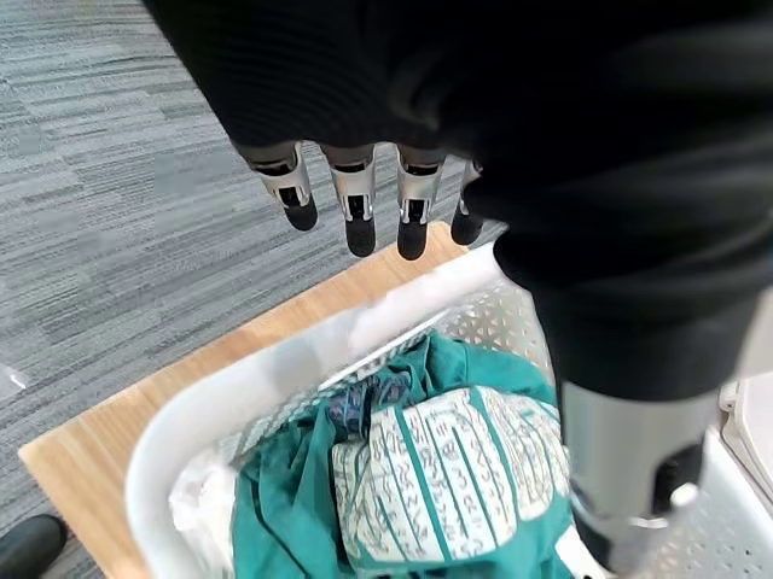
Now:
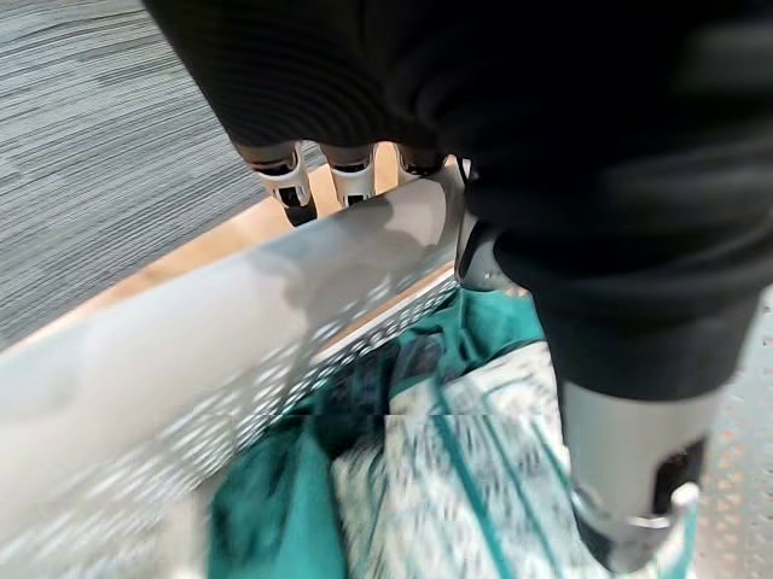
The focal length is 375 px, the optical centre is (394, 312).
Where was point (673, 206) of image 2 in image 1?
on the gripper
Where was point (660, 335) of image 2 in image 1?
on the gripper
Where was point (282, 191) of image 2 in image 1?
on the gripper
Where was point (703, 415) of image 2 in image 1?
on the gripper
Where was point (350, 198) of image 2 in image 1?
on the gripper
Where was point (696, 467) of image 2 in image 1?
on the gripper
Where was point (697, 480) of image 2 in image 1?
on the gripper
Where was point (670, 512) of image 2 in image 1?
on the gripper
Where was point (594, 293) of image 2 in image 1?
on the gripper
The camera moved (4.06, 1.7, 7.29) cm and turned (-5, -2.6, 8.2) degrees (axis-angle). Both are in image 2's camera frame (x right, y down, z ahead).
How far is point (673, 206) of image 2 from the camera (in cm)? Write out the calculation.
Match in image 1: it moves with the camera, so can't triangulate
Estimated depth ≈ 4.1 cm
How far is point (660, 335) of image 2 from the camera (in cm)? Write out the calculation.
Match in image 1: it moves with the camera, so can't triangulate
Estimated depth ≈ 4.8 cm
